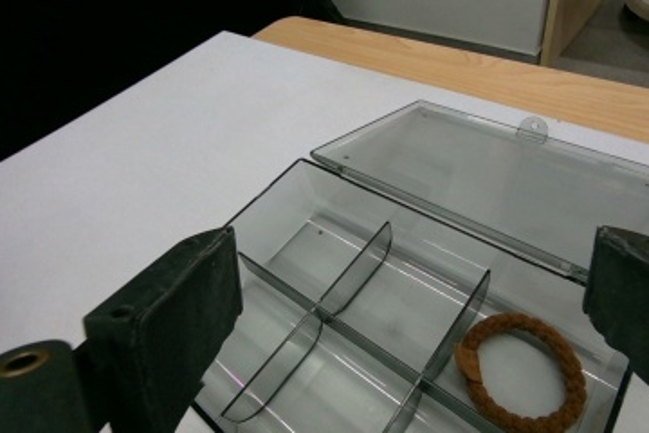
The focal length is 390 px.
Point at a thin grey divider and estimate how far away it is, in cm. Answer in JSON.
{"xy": [361, 269], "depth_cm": 20.5}
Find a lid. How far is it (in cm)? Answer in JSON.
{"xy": [529, 190], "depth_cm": 23.9}
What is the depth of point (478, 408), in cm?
16.2
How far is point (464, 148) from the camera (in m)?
0.271
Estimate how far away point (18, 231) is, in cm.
29.1
